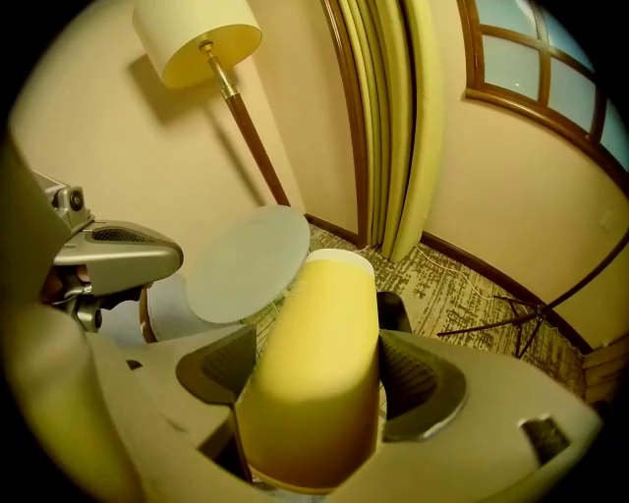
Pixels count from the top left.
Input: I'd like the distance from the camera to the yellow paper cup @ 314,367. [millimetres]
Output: 49 mm
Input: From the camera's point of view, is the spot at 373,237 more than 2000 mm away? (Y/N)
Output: N
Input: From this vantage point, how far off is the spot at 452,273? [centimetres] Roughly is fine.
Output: 75 cm
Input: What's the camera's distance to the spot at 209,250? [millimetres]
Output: 519 mm
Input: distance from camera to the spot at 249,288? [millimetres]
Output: 378 mm
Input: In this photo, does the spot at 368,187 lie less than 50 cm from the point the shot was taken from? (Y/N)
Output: N
